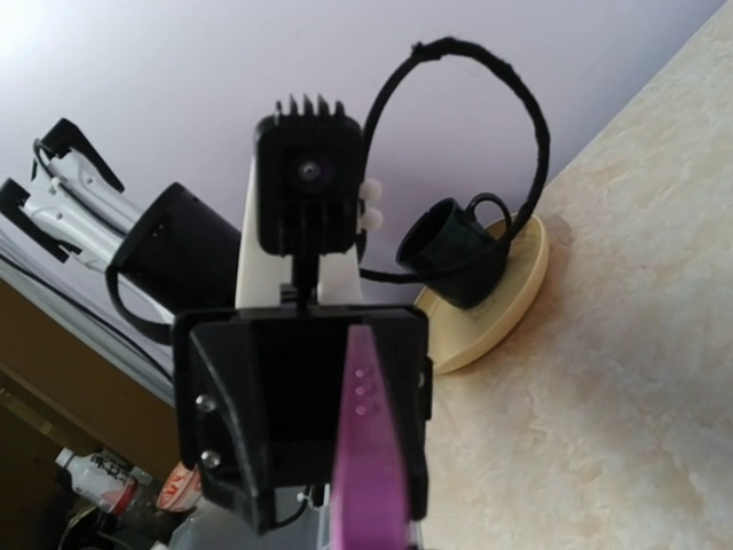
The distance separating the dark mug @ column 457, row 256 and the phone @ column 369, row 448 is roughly 483 mm.
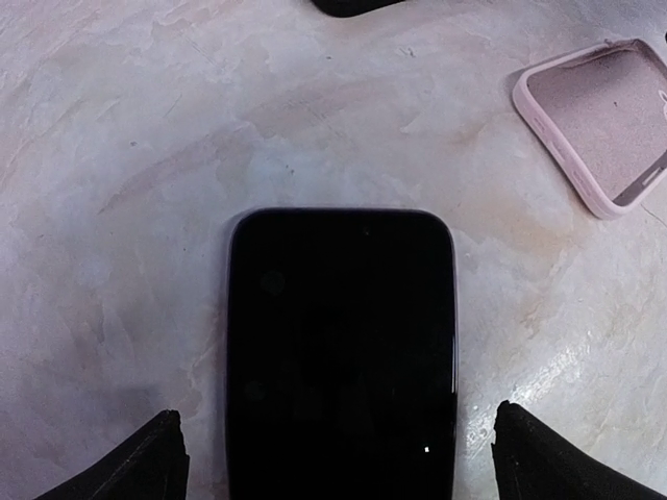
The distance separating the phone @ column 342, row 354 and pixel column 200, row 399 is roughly 50 mm.
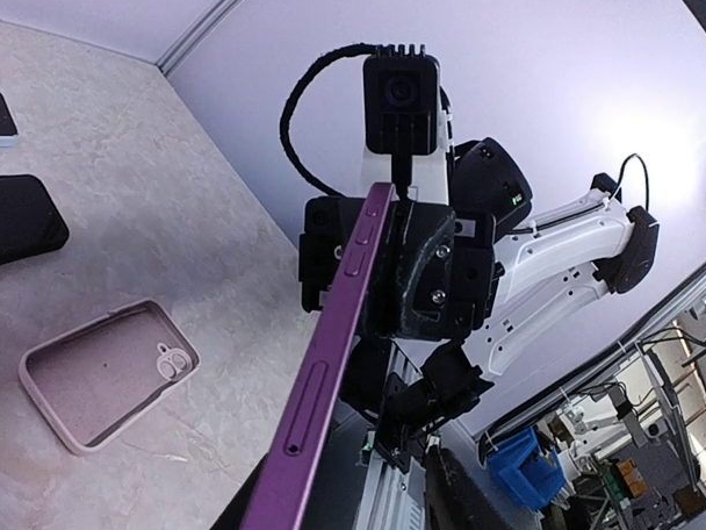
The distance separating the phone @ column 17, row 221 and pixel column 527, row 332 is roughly 538 mm.
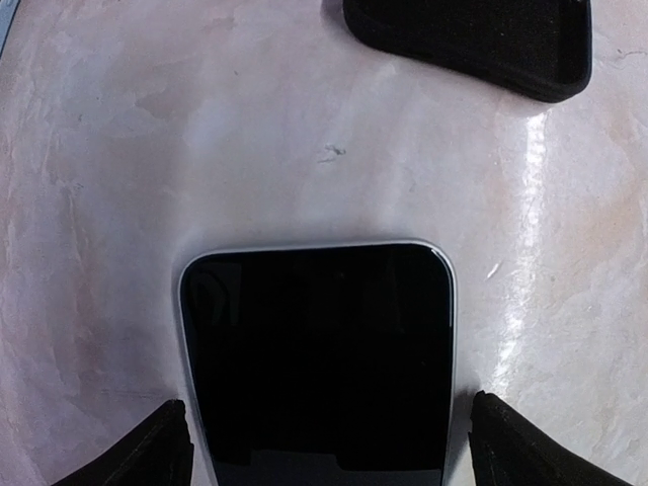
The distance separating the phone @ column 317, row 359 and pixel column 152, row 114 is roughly 86 mm.
